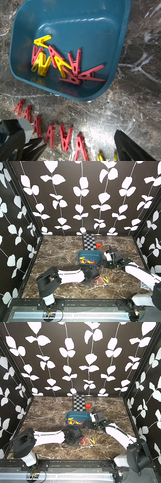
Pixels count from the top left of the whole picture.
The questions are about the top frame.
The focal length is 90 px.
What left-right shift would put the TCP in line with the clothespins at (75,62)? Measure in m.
right: 0.013 m
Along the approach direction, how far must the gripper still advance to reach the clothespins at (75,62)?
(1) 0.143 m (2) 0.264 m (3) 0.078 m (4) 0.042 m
(1)
